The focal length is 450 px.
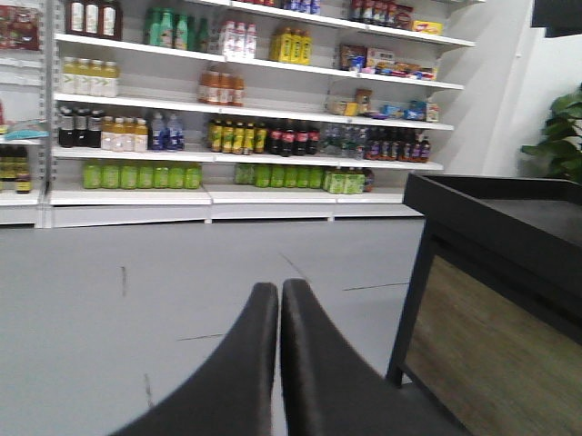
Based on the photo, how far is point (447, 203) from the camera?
1250 mm

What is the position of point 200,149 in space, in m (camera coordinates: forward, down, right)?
(2.908, -0.325, -0.519)

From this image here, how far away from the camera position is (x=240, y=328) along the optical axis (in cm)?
9.1

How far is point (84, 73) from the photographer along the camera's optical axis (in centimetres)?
238.3

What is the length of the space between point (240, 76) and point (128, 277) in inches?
59.75

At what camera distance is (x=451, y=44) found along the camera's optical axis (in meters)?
3.322

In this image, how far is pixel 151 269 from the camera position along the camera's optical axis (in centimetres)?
215.0

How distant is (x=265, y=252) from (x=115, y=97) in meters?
1.199

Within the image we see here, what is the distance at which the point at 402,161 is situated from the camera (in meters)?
3.345

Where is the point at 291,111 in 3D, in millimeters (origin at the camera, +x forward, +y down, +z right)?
(3131, -616, 73)

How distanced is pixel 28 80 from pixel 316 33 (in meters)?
1.789

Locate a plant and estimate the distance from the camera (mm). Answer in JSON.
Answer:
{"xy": [556, 136], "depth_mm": 3078}

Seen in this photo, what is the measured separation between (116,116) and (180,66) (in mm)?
501

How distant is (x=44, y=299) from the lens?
180.4 cm

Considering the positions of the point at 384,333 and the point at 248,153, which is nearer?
the point at 384,333

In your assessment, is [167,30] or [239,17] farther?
[239,17]

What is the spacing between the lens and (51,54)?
252.6 centimetres

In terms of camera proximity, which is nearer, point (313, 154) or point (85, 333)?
point (85, 333)
